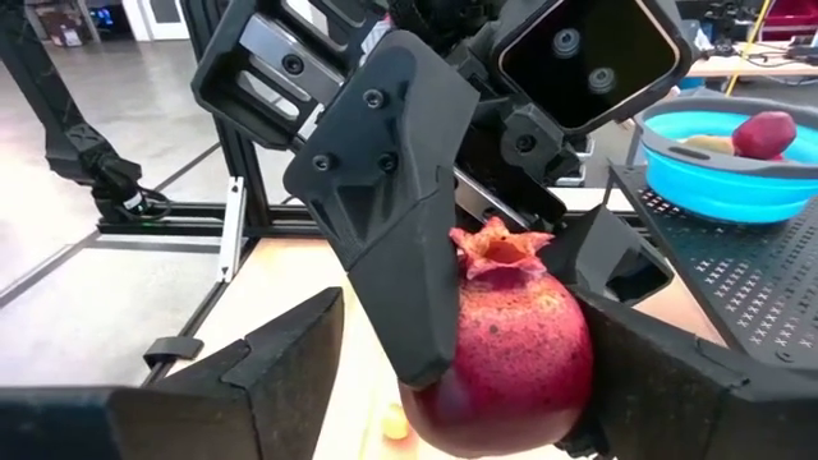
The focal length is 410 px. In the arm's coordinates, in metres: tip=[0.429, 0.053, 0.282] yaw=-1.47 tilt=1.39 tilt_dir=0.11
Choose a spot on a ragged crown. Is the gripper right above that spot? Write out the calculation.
Ragged crown: at (501, 247)
Going straight down, the gripper lands at: (450, 301)
Offset right in the image ≈ 0.010 m
Offset up in the image ≈ -0.012 m (as if seen from straight overhead; perspective puts the point's pixel above the landing spot)
Image right, in the arm's axes = (cos(yaw), sin(yaw)) = (cos(-1.47), sin(-1.47)) = (0.101, -0.995)
Image up, in the arm's axes = (-sin(yaw), cos(yaw)) = (0.995, 0.101)
Move = offset right × image right + offset up × image up = 0.010 × (0.101, -0.995) + (-0.012) × (0.995, 0.101) = (-0.011, -0.011) m
Goal = tip + move = (0.429, 0.053) + (-0.011, -0.011) = (0.418, 0.042) m
Length of the move = √((-0.011)² + (-0.011)²) = 0.016 m
Lined up (within 0.02 m)? 0.016 < 0.02, so yes
